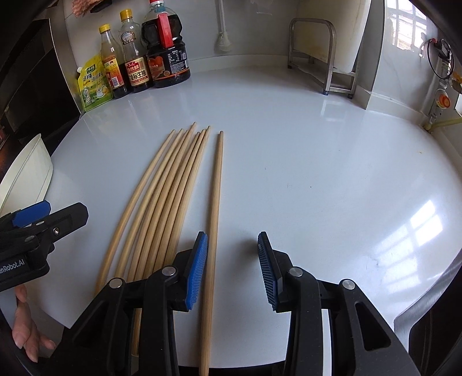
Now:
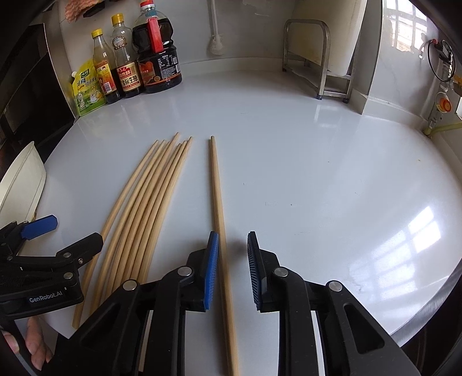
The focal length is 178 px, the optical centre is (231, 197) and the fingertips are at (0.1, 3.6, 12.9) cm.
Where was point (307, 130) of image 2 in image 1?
[313, 125]
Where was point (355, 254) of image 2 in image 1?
[359, 248]
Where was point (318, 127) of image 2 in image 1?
[324, 122]
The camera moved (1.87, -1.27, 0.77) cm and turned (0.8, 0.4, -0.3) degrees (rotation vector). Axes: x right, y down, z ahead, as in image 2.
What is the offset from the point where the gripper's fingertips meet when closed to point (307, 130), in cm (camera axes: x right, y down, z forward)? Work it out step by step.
Match in image 1: (313, 125)
Lens distortion: too large to triangulate
Estimated depth ≈ 21.5 cm
Right of the camera ≈ 10.3 cm
Down from the camera ≈ -9.1 cm
Offset = (right, down, depth) - fingertips = (10.3, -9.1, 21.5) - (0.1, 3.6, 12.9) = (10.2, -12.7, 8.6) cm
Would closing now pinch that exact spot? no
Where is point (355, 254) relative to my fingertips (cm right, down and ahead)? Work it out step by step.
Match in image 1: (359, 248)
Lens distortion: too large to triangulate
Estimated depth ≈ 11.7 cm
Right of the camera ≈ 10.3 cm
Down from the camera ≈ 4.7 cm
Offset = (right, down, depth) - fingertips = (10.3, 4.7, 11.7) - (0.1, 3.6, 12.9) = (10.2, 1.1, -1.2) cm
Would closing now pinch that exact spot? no
